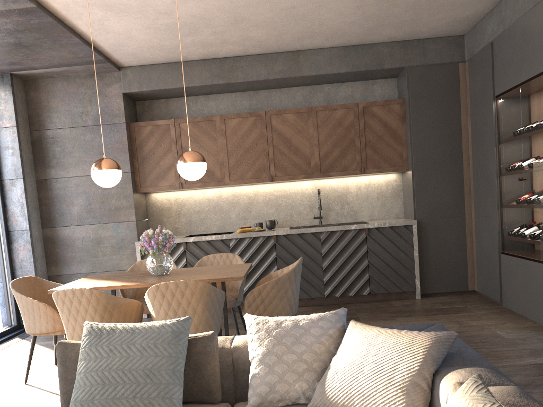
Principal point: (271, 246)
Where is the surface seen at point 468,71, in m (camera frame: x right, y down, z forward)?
(2.26, -2.01, 5.38)

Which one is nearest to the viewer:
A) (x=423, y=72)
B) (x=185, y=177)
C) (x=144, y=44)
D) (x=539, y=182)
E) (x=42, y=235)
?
(x=185, y=177)

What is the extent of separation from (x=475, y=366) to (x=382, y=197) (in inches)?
178

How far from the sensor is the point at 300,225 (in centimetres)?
620

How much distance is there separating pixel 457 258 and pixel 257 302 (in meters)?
3.17

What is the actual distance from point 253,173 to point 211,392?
3.96 meters

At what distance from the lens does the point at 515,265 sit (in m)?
4.63

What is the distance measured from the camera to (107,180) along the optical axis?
371 centimetres

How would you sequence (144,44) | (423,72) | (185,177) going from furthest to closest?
(423,72), (144,44), (185,177)

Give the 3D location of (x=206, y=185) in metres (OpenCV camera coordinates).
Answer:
(-0.81, -0.76, 5.85)

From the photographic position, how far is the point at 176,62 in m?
5.59

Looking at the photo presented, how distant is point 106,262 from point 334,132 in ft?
10.7

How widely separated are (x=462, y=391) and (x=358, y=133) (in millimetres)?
4854

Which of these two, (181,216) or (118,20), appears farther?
(181,216)

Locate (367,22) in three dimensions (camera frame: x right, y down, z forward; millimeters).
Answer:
(985, -2304, 4817)

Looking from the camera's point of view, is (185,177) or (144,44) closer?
(185,177)

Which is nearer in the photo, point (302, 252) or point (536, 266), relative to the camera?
point (536, 266)

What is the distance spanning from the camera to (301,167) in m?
5.79

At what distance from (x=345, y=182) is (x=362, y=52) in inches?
62.2

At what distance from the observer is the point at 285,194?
20.2 ft

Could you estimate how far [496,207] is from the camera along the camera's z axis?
493 cm

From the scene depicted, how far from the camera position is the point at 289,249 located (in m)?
5.67

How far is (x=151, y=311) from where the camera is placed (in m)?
3.13
